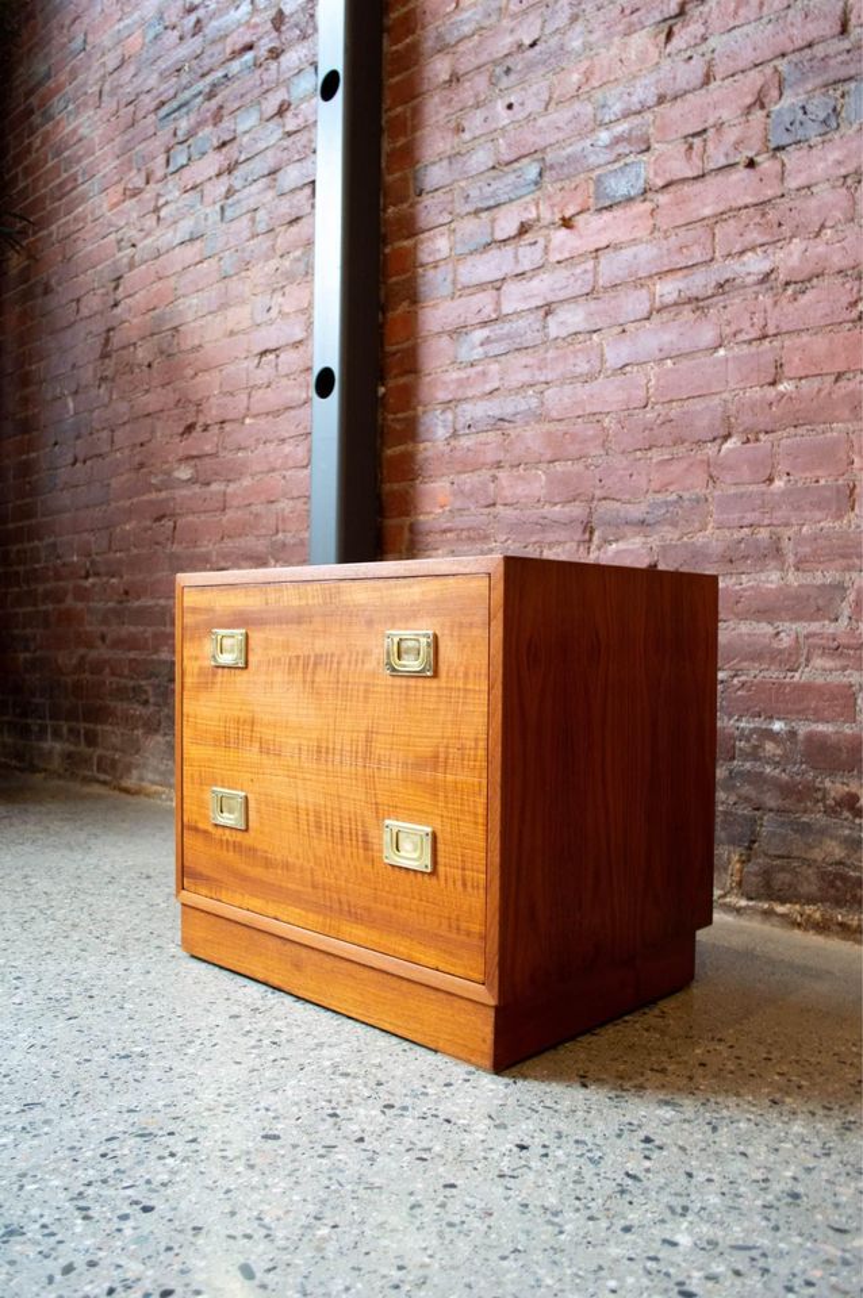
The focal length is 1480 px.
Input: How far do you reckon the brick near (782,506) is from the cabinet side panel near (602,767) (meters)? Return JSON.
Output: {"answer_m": 0.62}
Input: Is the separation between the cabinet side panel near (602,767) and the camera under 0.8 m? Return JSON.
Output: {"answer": false}
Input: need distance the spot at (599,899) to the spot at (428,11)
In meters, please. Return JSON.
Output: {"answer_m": 1.76}
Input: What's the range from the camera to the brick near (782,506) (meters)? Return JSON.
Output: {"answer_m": 2.13}
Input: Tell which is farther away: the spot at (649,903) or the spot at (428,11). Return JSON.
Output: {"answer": "spot at (428,11)"}
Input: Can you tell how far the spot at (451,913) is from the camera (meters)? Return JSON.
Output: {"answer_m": 1.65}
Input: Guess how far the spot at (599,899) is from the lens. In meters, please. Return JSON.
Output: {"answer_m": 1.72}
